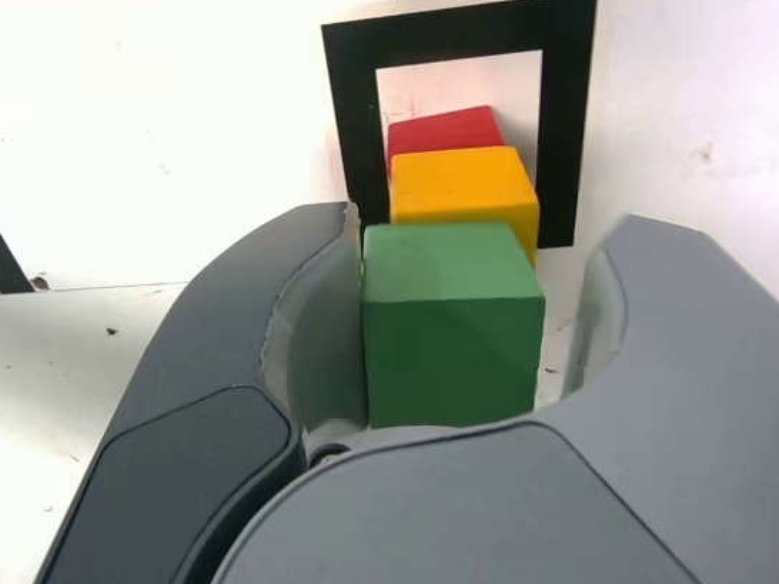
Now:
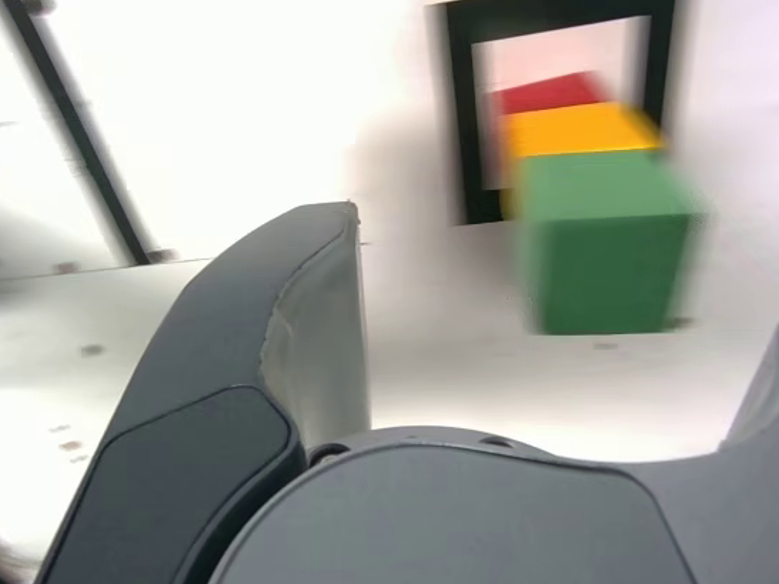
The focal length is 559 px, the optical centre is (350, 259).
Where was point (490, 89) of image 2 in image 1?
[394, 120]
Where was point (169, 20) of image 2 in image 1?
[19, 24]
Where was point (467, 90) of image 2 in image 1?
[366, 120]
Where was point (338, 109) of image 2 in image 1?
[222, 134]
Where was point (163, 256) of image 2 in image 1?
[38, 284]
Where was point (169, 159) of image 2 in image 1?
[34, 180]
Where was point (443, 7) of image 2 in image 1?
[334, 26]
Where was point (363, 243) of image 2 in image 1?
hidden
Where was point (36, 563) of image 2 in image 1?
out of view
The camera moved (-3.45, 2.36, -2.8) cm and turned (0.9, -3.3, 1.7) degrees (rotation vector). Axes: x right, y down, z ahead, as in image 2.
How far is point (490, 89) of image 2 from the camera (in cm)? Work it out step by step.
In image 1: (394, 120)
Lens distortion: small
Without the rotation = (394, 120) rotated by (-0.9, 3.3, -1.7) degrees = (422, 127)
Parallax in x = 422 - 490 = -68 px
Pixels from centre = 422 - 350 = 72 px
Depth = (focal length × move right - pixels from centre × move ahead) / parallax = (559 × (-3.45) - 72 × (-2.8)) / (-68) = (-1928.55 - (-201.6)) / (-68) = -1726.95 / (-68) = 25.4 cm
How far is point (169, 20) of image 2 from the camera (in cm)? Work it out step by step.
In image 1: (19, 24)
Lens distortion: small
Without the rotation = (19, 24) rotated by (-0.9, 3.3, -1.7) degrees = (57, 51)
Parallax in x = 57 - 169 = -112 px
Pixels from centre = 57 - 350 = -293 px
Depth = (focal length × move right - pixels from centre × move ahead) / parallax = (559 × (-3.45) - (-293) × (-2.8)) / (-112) = (-1928.55 - 820.4) / (-112) = -2748.95 / (-112) = 24.5 cm
